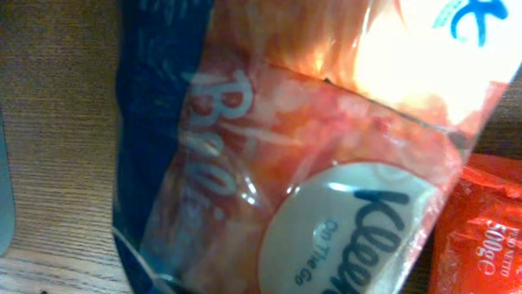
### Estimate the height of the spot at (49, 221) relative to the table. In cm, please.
Around 0.0 centimetres

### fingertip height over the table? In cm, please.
Around 2.7 centimetres

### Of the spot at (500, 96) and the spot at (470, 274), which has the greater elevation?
The spot at (470, 274)

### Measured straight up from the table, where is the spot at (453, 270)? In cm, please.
Around 2.2 centimetres

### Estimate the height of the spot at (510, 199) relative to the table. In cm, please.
Around 2.7 centimetres

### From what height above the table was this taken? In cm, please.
Around 11.5 centimetres

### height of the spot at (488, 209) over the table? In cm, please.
Around 2.5 centimetres

